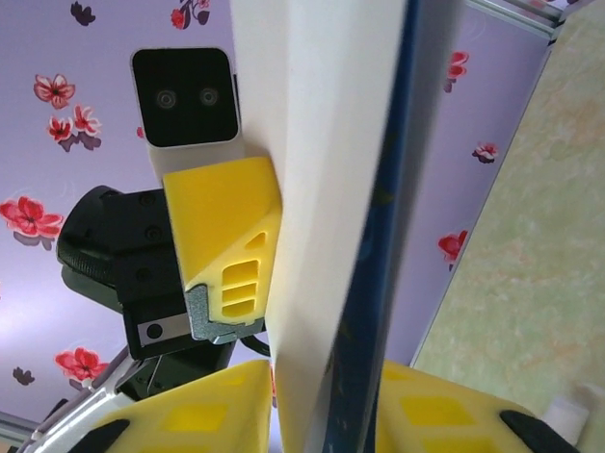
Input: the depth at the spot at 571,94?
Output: 470 mm.
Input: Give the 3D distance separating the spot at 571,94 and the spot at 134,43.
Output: 667 mm.
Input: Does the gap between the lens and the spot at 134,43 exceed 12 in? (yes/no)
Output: Yes.
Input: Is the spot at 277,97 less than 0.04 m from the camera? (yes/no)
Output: No.
